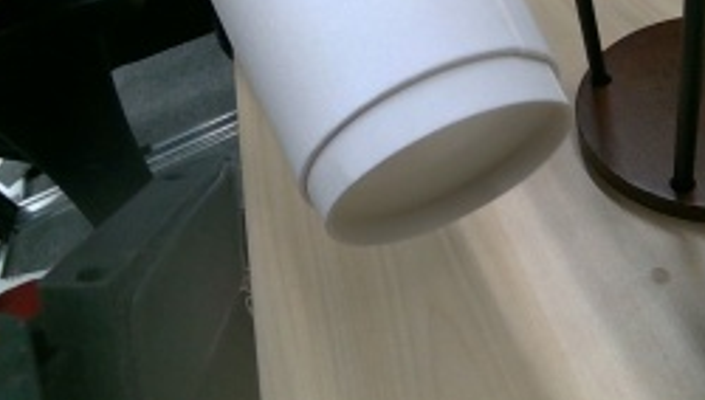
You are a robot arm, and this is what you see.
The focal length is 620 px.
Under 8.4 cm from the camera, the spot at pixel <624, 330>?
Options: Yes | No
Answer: No
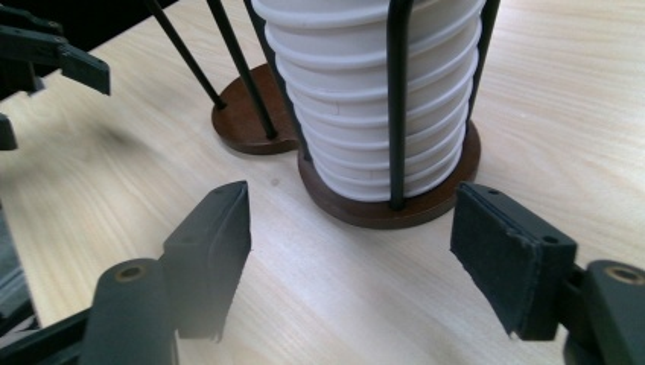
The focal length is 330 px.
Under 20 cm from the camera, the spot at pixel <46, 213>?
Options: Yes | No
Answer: No
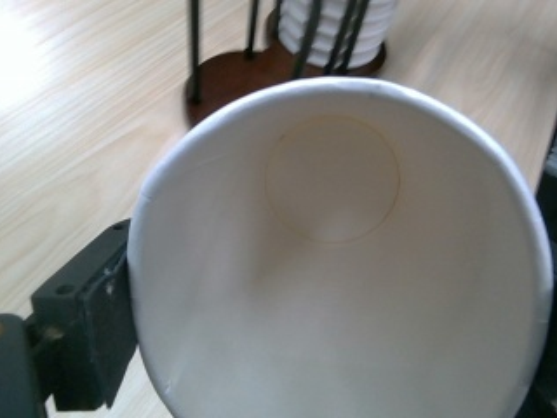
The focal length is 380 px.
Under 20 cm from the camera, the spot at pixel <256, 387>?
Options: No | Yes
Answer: Yes
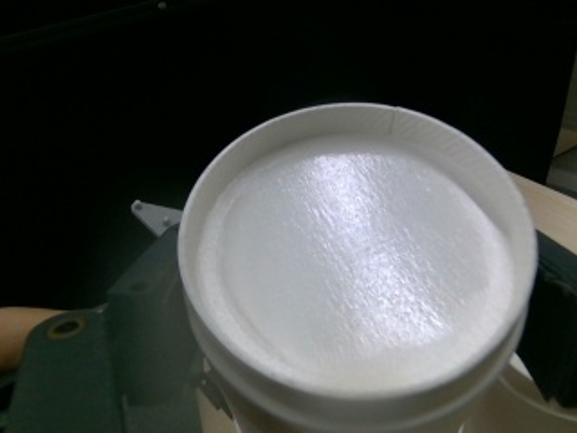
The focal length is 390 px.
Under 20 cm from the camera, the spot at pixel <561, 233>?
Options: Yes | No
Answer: No
